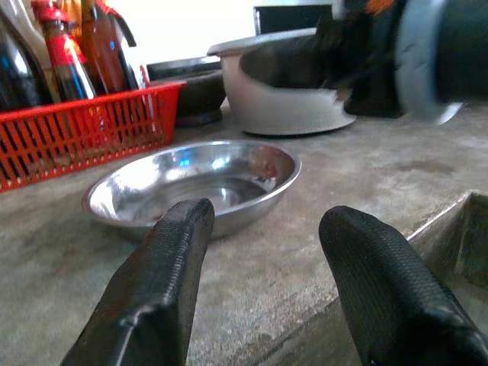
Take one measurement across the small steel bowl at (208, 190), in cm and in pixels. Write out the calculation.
Physical size ≈ 14.3 cm
Edge pixels: (84, 198), (290, 185)
Size in pixels = √((290 − 84)² + (198 − 185)²) = 206 px
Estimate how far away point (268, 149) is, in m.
0.277
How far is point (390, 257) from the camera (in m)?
0.066
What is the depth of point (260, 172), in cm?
27.3
